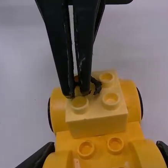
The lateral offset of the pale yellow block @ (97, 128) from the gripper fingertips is 0.5cm left.
